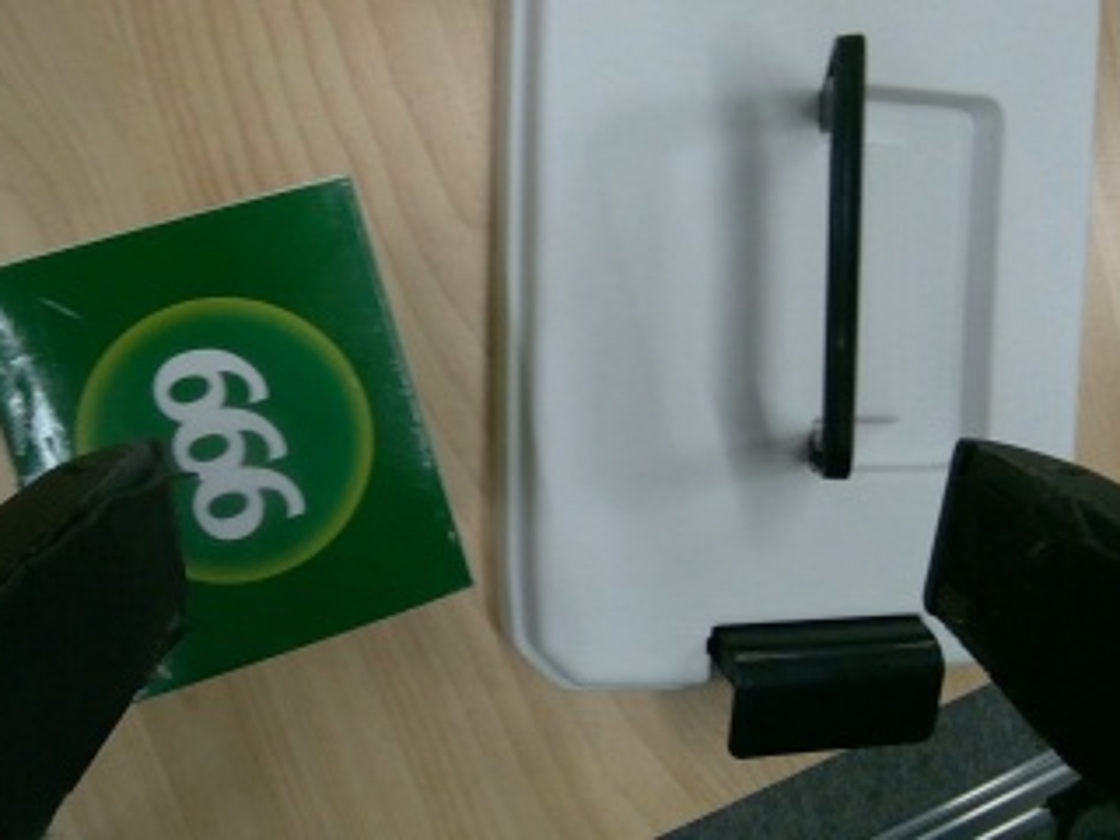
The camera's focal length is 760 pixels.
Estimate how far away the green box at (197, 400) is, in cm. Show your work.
Actual size ≈ 8.3 cm
Edges: (147, 230), (273, 653)
Apparent size = √((273 - 147)² + (653 - 230)²) = 441 px
Depth = focal length · actual size / apparent size = 760 · 8.3 / 441 = 14.3 cm
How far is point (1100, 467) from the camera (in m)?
0.267
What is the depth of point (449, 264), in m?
0.224
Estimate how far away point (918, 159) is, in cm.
22.3
